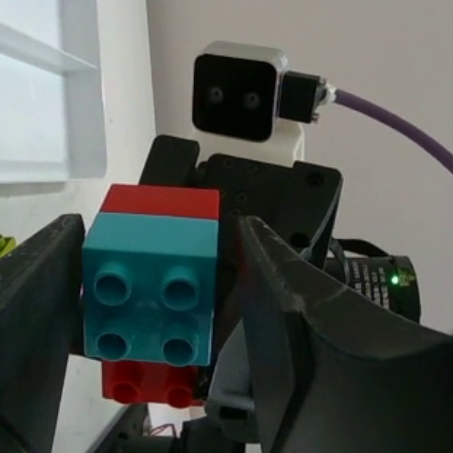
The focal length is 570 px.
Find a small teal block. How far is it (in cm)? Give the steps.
Location: (149, 265)
Edges: (142, 360), (153, 216)
Size in the image = sqrt((153 - 142)^2 + (360 - 216)^2) = 144 px
True size: about 3.5 cm
Distance from the camera = focal length * true size / size in the image = 570 * 3.5 / 144 = 13.9 cm
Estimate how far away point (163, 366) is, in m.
0.15
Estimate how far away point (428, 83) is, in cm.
77.2
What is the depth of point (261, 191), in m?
0.24
